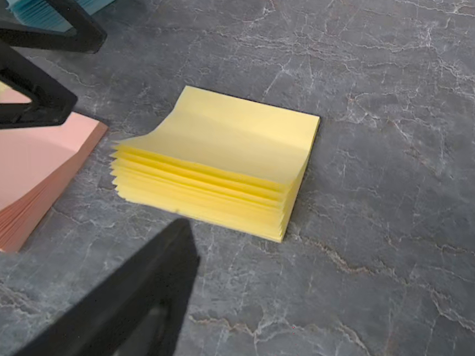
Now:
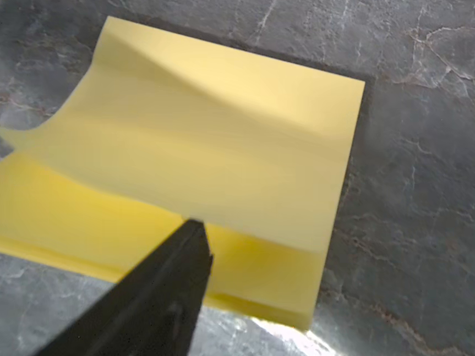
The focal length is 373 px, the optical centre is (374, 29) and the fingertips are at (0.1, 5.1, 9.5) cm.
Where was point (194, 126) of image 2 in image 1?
[225, 140]
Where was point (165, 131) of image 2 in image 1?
[209, 142]
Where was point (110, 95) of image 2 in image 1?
[182, 122]
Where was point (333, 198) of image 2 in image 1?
[299, 168]
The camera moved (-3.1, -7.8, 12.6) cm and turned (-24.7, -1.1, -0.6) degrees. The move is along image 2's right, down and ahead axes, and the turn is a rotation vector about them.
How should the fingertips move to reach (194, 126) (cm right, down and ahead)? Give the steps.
Match in image 1: (225, 140)
Lens distortion: small
Without the rotation = (225, 140) rotated by (24.7, 1.1, 0.6) degrees = (237, -26)
Parallax in y = -26 - 126 = -152 px
Pixels from centre = -26 - 29 = -55 px
Depth = (focal length * move down - pixels from centre * move ahead) / parallax = (373 * (-7.8) - (-55) * 12.6) / (-152) = (-2909.4 - (-693)) / (-152) = -2216.4 / (-152) = 14.6 cm
Right of the camera ≈ -7.1 cm
Down from the camera ≈ 3.6 cm
From the fingertips = (right, down, depth) - fingertips = (-7.1, 3.6, 14.6) - (0.1, 5.1, 9.5) = (-7.2, -1.5, 5.1) cm
Is that point where the fingertips would close? no
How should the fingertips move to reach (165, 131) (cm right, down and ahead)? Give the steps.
Match in image 1: (209, 142)
Lens distortion: small
Without the rotation = (209, 142) rotated by (24.7, 1.1, 0.6) degrees = (223, -24)
Parallax in y = -24 - 131 = -155 px
Pixels from centre = -24 - 29 = -53 px
Depth = (focal length * move down - pixels from centre * move ahead) / parallax = (373 * (-7.8) - (-53) * 12.6) / (-155) = (-2909.4 - (-667.8)) / (-155) = -2241.6 / (-155) = 14.5 cm
Right of the camera ≈ -8.2 cm
Down from the camera ≈ 3.7 cm
From the fingertips = (right, down, depth) - fingertips = (-8.2, 3.7, 14.5) - (0.1, 5.1, 9.5) = (-8.3, -1.4, 5.0) cm
Is that point where the fingertips would close? no
